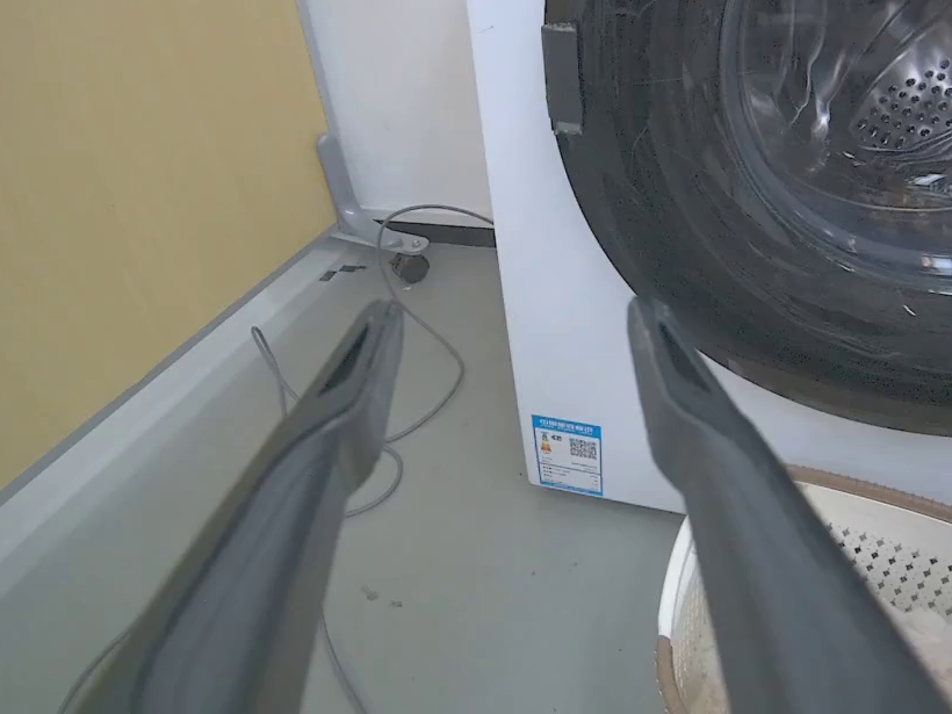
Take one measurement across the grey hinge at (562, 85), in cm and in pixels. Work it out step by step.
Real size ≈ 6.1 cm
Edge pixels: (558, 25), (567, 134)
Size in pixels = √((567 - 558)² + (134 - 25)²) = 109 px
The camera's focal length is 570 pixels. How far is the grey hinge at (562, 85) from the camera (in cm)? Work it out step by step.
Distance from the camera = focal length × real size / size in pixels = 570 × 6.1 / 109 = 31.9 cm
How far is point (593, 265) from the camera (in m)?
0.43
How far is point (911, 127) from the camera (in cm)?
36.1
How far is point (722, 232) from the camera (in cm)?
37.3
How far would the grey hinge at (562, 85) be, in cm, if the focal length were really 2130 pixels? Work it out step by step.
Distance from the camera = focal length × real size / size in pixels = 2130 × 6.1 / 109 = 119.2 cm
